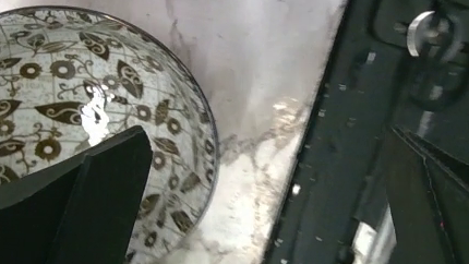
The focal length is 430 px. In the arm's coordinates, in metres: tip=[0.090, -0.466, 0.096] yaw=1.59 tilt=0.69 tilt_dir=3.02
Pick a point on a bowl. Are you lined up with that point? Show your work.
Bowl: pixel (35, 84)
Spot straight below the gripper: (252, 87)
Error right in the image ~ -0.103 m
Error up in the image ~ 0.007 m
Image right, in the arm's axes = (cos(yaw), sin(yaw)) = (cos(1.59), sin(1.59)) = (-0.019, 1.000)
Image up, in the arm's axes = (-sin(yaw), cos(yaw)) = (-1.000, -0.019)
Move = error right * image right + error up * image up = -0.103 * (-0.019, 1.000) + 0.007 * (-1.000, -0.019) = (-0.005, -0.103) m
New position = tip + move = (0.090, -0.466) + (-0.005, -0.103) = (0.085, -0.569) m
Distance to move = sqrt((-0.005)**2 + (-0.103)**2) = 0.103 m
Lined up (within 0.02 m)? 0.103 >= 0.02, so no
